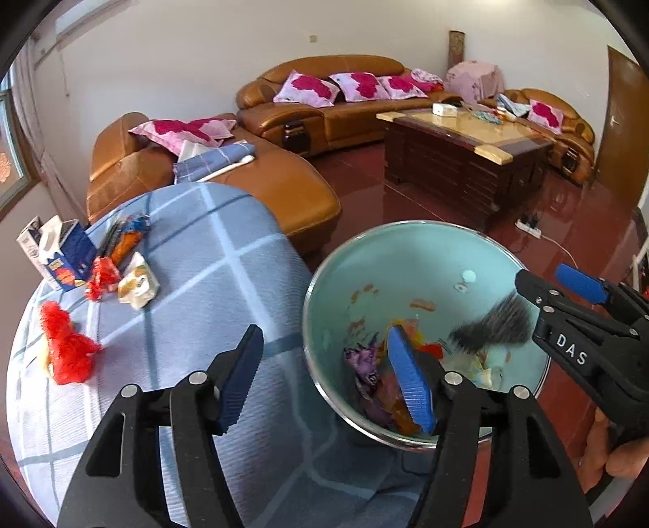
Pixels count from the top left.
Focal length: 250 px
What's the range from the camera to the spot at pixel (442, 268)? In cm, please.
I'd estimate 27.6 centimeters.
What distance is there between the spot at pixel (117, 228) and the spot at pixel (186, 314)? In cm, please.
Somewhere around 27.7 centimeters.
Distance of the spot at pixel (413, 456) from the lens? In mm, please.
Estimated at 241 millimeters.
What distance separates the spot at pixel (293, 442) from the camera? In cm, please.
The spot at pixel (293, 442) sits about 13.3 centimeters away.
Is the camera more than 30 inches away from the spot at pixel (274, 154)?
yes
